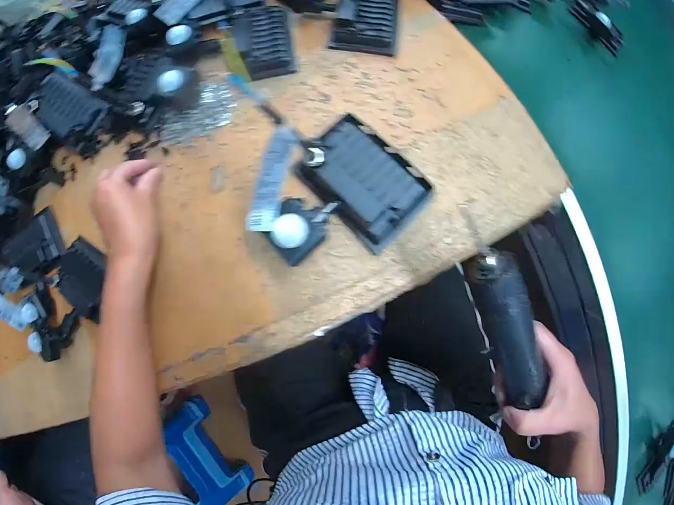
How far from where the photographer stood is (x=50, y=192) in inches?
12.29

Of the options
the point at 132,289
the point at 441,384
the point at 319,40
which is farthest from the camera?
the point at 441,384

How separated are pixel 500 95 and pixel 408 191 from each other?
16.3 centimetres

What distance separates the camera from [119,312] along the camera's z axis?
0.747 feet

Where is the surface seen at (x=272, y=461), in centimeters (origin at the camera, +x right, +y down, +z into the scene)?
(-7.3, 28.4, 38.0)

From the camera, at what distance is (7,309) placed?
0.793 feet

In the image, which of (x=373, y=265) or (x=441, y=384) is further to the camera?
(x=441, y=384)

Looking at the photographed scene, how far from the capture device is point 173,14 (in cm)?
25.5

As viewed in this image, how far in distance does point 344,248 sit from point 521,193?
17.8cm

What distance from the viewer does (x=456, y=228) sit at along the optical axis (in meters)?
0.28

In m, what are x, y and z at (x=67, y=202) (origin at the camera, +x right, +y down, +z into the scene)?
(-0.332, -0.067, 0.311)

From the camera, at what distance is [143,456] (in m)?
0.21

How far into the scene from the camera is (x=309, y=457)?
32.2 centimetres

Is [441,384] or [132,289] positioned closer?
[132,289]

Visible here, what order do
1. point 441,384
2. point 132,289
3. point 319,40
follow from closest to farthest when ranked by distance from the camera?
1. point 132,289
2. point 319,40
3. point 441,384

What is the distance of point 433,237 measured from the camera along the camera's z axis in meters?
0.28

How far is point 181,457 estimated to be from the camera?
2.466 feet

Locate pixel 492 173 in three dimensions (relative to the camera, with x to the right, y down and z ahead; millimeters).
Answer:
(149, -72, 281)

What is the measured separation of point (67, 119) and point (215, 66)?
197mm

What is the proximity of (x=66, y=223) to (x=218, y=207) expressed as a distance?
0.717 feet

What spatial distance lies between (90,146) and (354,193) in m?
0.33

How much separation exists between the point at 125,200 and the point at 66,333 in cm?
17.3

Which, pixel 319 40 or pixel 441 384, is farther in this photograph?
pixel 441 384
